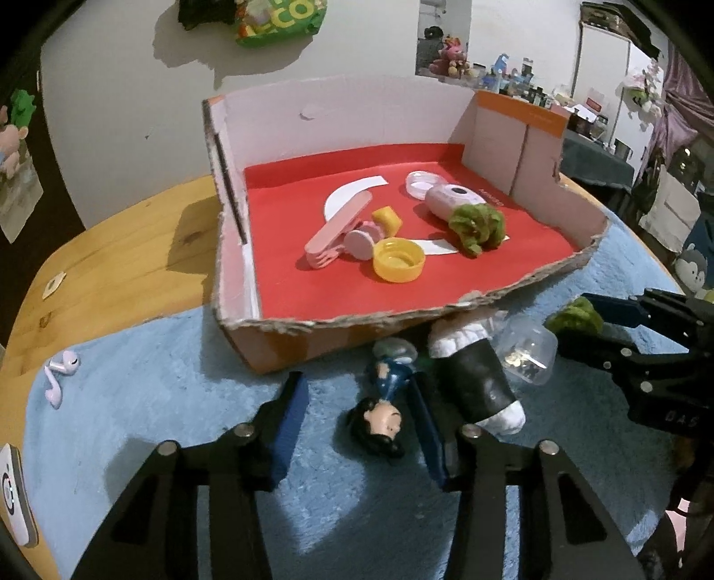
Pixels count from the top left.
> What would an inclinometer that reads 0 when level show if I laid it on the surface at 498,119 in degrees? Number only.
87
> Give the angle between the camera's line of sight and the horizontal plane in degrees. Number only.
48
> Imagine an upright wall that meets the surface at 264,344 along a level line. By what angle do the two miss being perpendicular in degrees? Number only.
85
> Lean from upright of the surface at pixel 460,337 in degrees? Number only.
75
